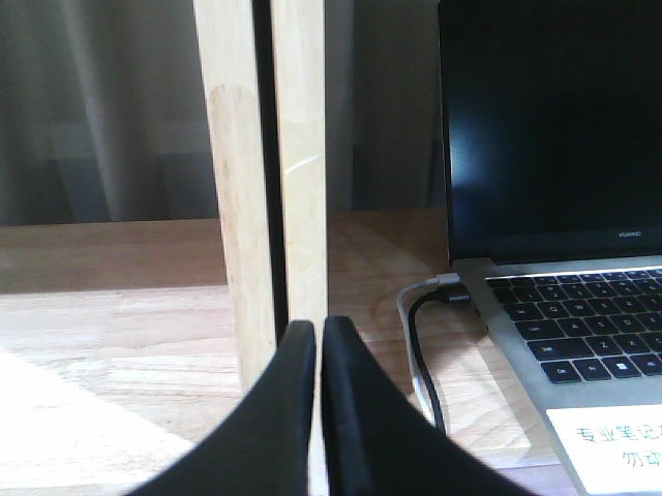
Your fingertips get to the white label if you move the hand 155 mm to the right, 132 mm down and 104 mm forward.
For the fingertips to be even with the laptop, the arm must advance 323 mm.
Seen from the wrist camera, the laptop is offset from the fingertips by 193 mm to the right.
